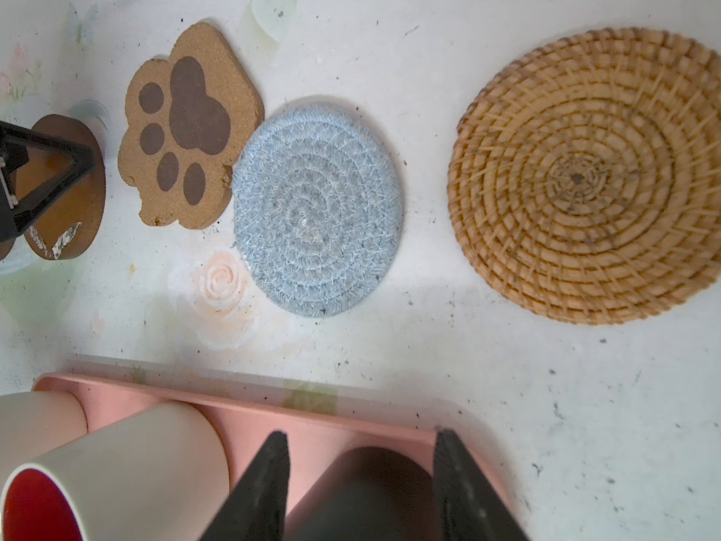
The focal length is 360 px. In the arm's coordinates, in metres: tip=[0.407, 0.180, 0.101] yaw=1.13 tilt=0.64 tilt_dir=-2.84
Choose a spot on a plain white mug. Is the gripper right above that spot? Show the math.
Plain white mug: at (128, 488)
Spot straight below the gripper: (439, 354)
Offset right in the picture ≈ -0.133 m
Offset up in the picture ≈ -0.060 m
Picture right, in the arm's axes = (cos(yaw), sin(yaw)) = (cos(1.13), sin(1.13)) = (0.427, 0.904)
Picture up, in the arm's axes = (-sin(yaw), cos(yaw)) = (-0.904, 0.427)
Move = offset right × picture right + offset up × picture up = -0.133 × (0.427, 0.904) + (-0.060) × (-0.904, 0.427) = (-0.003, -0.146) m
New position = tip + move = (0.407, 0.180) + (-0.003, -0.146) = (0.404, 0.034) m
Length of the move = √((-0.003)² + (-0.146)²) = 0.146 m
Lined up (within 0.02 m)? 0.146 ≥ 0.02, so no
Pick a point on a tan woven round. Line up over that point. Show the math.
Tan woven round: at (610, 187)
Spot straight below the gripper: (439, 354)
Offset right in the picture ≈ 0.067 m
Offset up in the picture ≈ 0.069 m
Picture right, in the arm's axes = (cos(yaw), sin(yaw)) = (cos(1.13), sin(1.13)) = (0.427, 0.904)
Picture up, in the arm's axes = (-sin(yaw), cos(yaw)) = (-0.904, 0.427)
Move = offset right × picture right + offset up × picture up = 0.067 × (0.427, 0.904) + 0.069 × (-0.904, 0.427) = (-0.034, 0.090) m
New position = tip + move = (0.407, 0.180) + (-0.034, 0.090) = (0.373, 0.270) m
Length of the move = √((-0.034)² + 0.090²) = 0.096 m
Lined up before moving (within 0.02 m)? 0.096 ≥ 0.02, so no
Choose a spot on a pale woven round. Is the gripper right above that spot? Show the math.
Pale woven round: at (318, 203)
Spot straight below the gripper: (439, 354)
Offset right in the picture ≈ -0.062 m
Offset up in the picture ≈ 0.069 m
Picture right, in the arm's axes = (cos(yaw), sin(yaw)) = (cos(1.13), sin(1.13)) = (0.427, 0.904)
Picture up, in the arm's axes = (-sin(yaw), cos(yaw)) = (-0.904, 0.427)
Move = offset right × picture right + offset up × picture up = -0.062 × (0.427, 0.904) + 0.069 × (-0.904, 0.427) = (-0.089, -0.027) m
New position = tip + move = (0.407, 0.180) + (-0.089, -0.027) = (0.318, 0.153) m
Length of the move = √((-0.089)² + (-0.027)²) = 0.093 m
Lined up (within 0.02 m)? 0.093 ≥ 0.02, so no
